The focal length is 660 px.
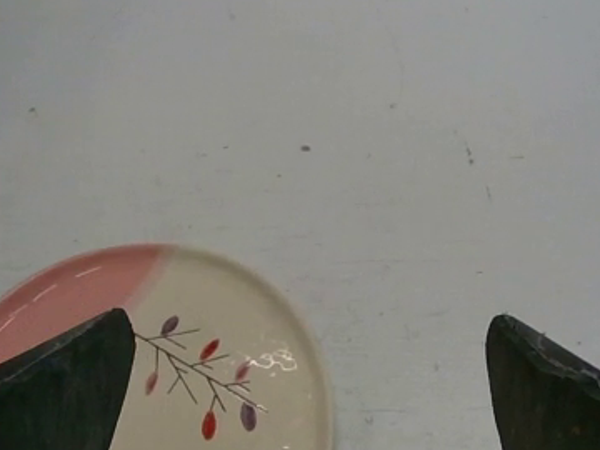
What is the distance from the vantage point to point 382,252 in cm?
40.1

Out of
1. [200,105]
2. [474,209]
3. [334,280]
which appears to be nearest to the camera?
[334,280]

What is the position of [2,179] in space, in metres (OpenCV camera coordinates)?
(-0.203, -0.031, 0.459)

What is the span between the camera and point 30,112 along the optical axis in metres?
0.497

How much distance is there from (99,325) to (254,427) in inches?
8.00

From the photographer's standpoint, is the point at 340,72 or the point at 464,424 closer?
the point at 464,424

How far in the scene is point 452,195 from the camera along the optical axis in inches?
16.72

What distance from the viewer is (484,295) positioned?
14.89 inches

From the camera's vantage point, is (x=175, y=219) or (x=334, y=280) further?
(x=175, y=219)

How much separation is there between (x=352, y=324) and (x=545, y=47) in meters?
0.288

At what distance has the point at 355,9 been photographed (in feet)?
1.802

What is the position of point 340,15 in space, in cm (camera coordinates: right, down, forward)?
(3.4, -17.2, 54.6)

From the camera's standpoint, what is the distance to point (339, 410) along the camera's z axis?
0.342 meters

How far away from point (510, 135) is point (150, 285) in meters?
0.264

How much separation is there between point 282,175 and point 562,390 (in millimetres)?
355

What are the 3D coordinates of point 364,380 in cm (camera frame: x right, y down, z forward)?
(3.5, 8.5, 35.2)

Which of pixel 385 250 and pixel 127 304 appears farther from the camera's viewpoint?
pixel 385 250

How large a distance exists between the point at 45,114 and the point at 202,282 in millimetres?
216

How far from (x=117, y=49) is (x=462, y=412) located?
38.8cm

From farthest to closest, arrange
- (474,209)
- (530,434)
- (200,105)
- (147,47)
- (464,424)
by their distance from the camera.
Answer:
(147,47), (200,105), (474,209), (464,424), (530,434)

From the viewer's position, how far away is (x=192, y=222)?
0.425 meters

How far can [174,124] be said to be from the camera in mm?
480

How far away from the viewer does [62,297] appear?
36.9 centimetres
